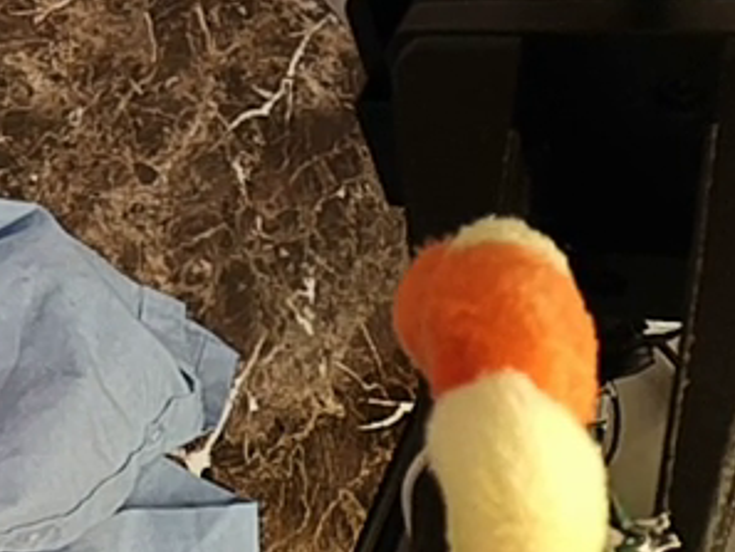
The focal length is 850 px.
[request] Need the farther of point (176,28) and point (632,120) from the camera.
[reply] point (176,28)
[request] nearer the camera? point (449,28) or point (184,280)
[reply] point (449,28)
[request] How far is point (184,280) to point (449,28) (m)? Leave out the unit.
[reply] 0.401
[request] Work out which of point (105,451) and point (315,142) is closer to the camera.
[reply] point (105,451)
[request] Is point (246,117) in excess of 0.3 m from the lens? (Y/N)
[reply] Y.
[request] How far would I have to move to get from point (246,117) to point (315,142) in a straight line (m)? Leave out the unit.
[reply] 0.067
